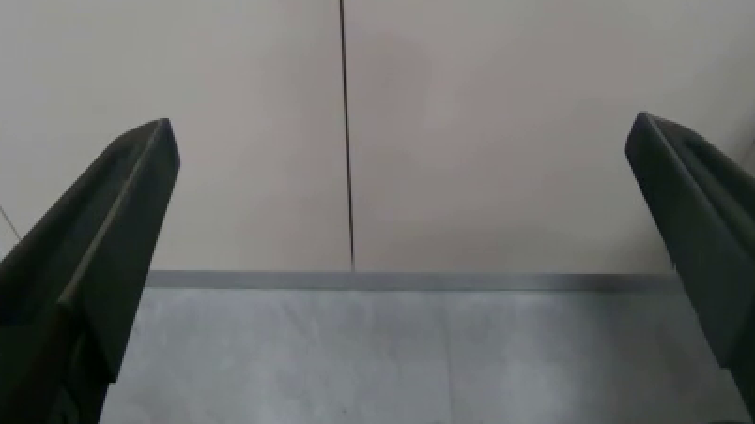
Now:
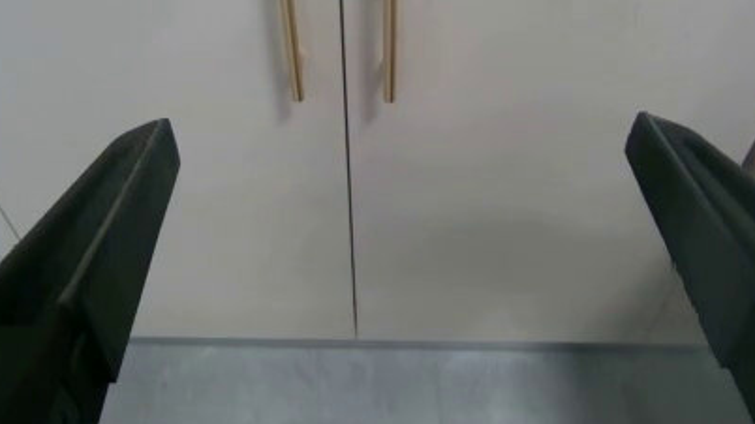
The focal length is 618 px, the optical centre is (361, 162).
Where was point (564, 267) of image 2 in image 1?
[595, 173]
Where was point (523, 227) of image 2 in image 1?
[549, 118]
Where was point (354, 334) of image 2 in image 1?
[350, 267]
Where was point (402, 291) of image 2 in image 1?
[407, 207]
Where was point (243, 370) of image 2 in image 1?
[226, 313]
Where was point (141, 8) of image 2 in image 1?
out of view
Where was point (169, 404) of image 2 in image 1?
[142, 348]
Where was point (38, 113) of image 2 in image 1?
out of view
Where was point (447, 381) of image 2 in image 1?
[457, 325]
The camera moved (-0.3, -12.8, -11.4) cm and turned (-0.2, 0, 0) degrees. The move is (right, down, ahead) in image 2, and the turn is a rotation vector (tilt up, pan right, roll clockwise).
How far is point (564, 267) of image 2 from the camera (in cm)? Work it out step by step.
Same point in image 1: (595, 173)
Lens distortion: small
Without the rotation = (595, 173) rotated by (0.2, 0, 0) degrees = (595, 171)
Shift in y = 171 - 267 = -96 px
Pixels from centre = 171 - 162 = 9 px
Depth = (focal length * move down - pixels from centre * move ahead) / shift = (618 * (-12.8) - 9 * (-11.4)) / (-96) = (-7910.4 - (-102.6)) / (-96) = -7807.8 / (-96) = 81.3 cm
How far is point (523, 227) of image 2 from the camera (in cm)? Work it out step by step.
Same point in image 1: (549, 118)
Lens distortion: small
Without the rotation = (549, 118) rotated by (0.2, 0, 0) degrees = (549, 116)
Shift in y = 116 - 227 = -111 px
Pixels from centre = 116 - 162 = -46 px
Depth = (focal length * move down - pixels from centre * move ahead) / shift = (618 * (-12.8) - (-46) * (-11.4)) / (-111) = (-7910.4 - 524.4) / (-111) = -8434.8 / (-111) = 76.0 cm
